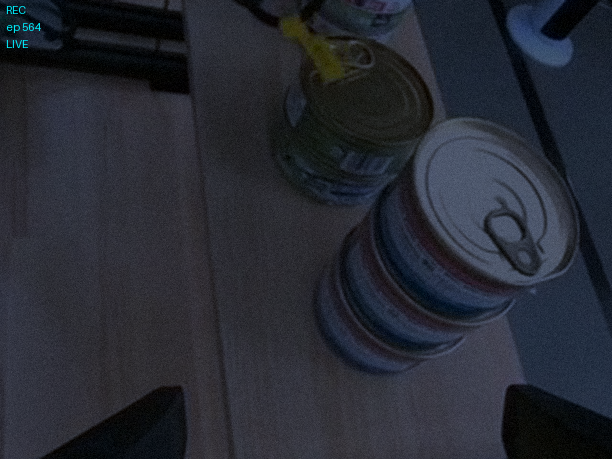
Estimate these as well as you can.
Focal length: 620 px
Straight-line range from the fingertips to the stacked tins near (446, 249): sixteen centimetres.
